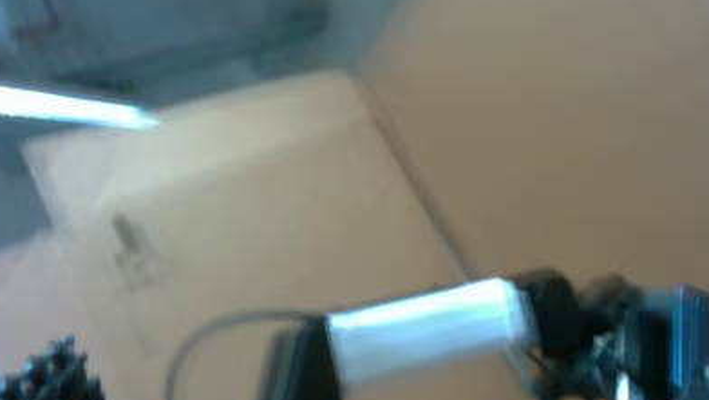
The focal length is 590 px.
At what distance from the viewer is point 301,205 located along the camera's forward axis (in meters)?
1.135

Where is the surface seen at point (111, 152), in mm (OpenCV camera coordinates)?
(-407, -81, 1018)

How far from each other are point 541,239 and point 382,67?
473 millimetres

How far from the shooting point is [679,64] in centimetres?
64.0

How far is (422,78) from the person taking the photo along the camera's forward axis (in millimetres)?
1075

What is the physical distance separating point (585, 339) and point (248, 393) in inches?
24.60

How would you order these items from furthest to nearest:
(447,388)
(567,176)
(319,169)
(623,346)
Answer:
(319,169)
(447,388)
(567,176)
(623,346)

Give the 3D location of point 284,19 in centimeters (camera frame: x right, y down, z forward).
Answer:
(-44.9, -118.7, 383.7)

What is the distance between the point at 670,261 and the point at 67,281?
87.4cm

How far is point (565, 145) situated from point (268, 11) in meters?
3.372

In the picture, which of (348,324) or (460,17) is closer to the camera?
(348,324)

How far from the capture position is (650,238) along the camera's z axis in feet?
2.530

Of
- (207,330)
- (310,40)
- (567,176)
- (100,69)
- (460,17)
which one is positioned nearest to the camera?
(567,176)

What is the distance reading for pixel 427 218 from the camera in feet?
4.017

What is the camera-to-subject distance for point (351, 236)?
1.150 meters

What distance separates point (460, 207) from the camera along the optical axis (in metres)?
1.126

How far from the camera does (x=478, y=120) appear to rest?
981 millimetres

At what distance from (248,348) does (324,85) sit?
56.9cm

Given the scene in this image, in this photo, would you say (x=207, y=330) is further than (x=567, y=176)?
Yes

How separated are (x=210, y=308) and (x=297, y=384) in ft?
2.034

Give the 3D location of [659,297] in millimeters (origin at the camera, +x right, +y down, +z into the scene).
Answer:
(238, 76, 443)

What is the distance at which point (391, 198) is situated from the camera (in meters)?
1.216

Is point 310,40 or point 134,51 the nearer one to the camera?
point 134,51
